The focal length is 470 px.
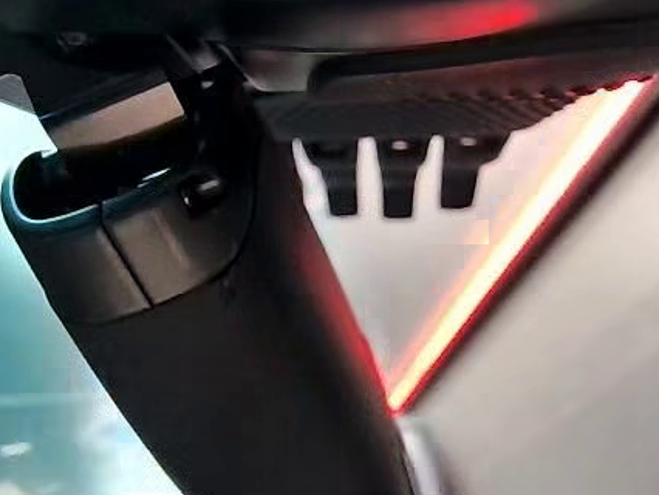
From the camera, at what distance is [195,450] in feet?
0.246

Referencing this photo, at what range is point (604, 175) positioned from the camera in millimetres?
831

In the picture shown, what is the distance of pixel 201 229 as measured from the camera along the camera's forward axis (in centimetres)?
6.5

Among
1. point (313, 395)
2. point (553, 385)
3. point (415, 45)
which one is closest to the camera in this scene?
point (415, 45)

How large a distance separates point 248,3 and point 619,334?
36.75 inches

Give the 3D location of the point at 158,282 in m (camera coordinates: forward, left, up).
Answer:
(0.065, 0.024, -0.005)

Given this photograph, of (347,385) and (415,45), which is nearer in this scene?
(415,45)

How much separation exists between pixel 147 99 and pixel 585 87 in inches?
2.16

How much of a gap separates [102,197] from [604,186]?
932 mm

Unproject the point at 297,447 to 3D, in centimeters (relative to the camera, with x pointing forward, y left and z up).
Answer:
(7.9, 0.6, -3.5)

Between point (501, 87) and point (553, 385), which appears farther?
point (553, 385)

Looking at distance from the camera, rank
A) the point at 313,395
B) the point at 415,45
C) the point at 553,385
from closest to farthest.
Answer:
the point at 415,45
the point at 313,395
the point at 553,385

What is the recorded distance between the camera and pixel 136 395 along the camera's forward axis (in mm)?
69

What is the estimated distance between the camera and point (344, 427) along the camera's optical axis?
8.1 centimetres

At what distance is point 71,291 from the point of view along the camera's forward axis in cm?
6.4

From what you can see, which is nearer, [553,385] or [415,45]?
[415,45]

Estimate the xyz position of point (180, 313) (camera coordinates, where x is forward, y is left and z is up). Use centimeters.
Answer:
(6.7, 2.2, -1.0)

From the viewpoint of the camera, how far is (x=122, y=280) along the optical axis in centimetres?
6.4

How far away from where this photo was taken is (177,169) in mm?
63

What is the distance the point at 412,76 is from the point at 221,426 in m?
0.059

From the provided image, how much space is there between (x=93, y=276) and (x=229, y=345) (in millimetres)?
21

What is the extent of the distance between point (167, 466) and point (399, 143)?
0.247ft

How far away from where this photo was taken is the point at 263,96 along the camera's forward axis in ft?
0.219
